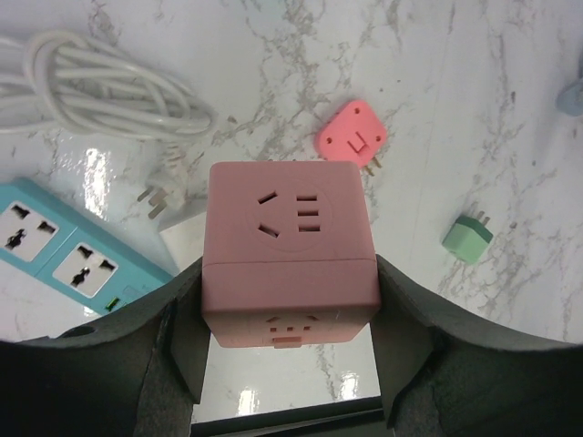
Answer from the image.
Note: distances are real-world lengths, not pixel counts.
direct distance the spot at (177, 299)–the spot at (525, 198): 49.8 centimetres
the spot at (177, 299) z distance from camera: 9.7 centimetres
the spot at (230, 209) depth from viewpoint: 12.6 centimetres
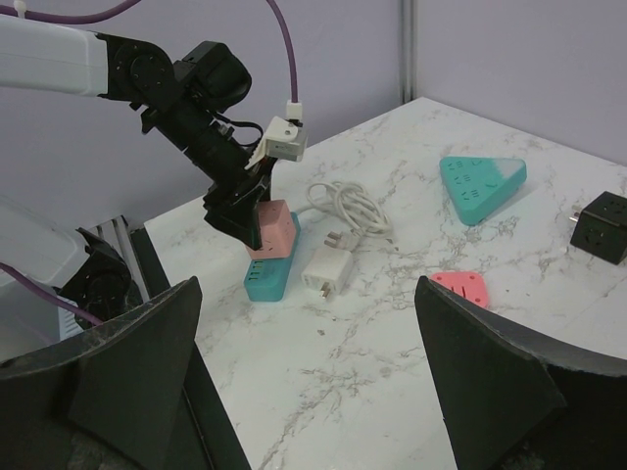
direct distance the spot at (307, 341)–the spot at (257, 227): 15.5 centimetres
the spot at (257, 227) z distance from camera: 49.1 centimetres
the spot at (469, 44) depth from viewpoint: 75.9 centimetres
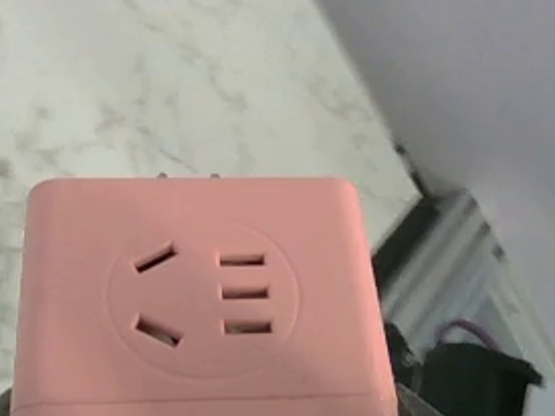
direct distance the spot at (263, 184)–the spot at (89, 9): 44.0 centimetres
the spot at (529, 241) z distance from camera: 81.9 centimetres
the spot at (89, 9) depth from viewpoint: 54.2 centimetres
